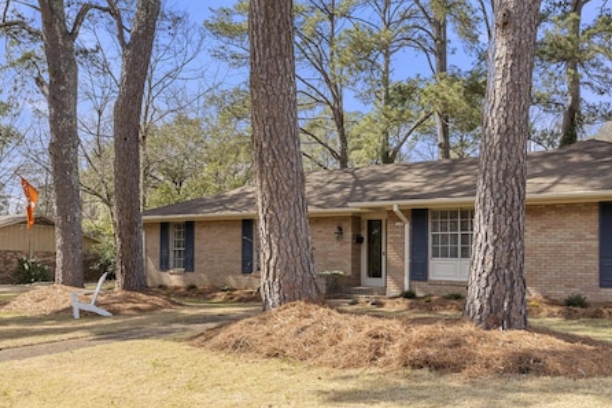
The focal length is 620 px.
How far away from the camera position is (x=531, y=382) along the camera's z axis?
580cm

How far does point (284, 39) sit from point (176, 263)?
12.3 meters

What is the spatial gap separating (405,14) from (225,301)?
14549 mm

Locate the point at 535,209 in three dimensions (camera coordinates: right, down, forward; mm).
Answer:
(4871, 117, 13017)

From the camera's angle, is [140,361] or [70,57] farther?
[70,57]

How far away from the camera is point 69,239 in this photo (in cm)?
1497

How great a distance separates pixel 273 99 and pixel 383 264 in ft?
28.1

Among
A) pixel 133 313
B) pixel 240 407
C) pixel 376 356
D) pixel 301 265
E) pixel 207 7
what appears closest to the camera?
pixel 240 407

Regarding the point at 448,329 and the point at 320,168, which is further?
the point at 320,168

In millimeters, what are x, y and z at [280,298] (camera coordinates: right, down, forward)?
(-345, 1301, 8693)

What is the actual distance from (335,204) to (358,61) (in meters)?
8.15

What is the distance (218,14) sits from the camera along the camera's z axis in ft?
81.1

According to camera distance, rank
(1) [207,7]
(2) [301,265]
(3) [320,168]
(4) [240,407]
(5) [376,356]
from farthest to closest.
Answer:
(3) [320,168], (1) [207,7], (2) [301,265], (5) [376,356], (4) [240,407]

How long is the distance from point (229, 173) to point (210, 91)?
4.83 m

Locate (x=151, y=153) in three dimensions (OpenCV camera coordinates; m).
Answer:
(-7.24, -2.40, 29.68)

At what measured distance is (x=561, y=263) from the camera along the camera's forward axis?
41.7 ft

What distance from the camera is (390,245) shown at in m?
15.2

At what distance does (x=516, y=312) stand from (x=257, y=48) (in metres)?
5.00

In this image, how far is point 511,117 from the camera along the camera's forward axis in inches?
297

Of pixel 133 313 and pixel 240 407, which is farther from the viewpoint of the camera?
pixel 133 313

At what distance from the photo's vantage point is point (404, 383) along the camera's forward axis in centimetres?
591

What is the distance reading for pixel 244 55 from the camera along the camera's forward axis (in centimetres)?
2515

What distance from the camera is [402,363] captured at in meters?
6.62
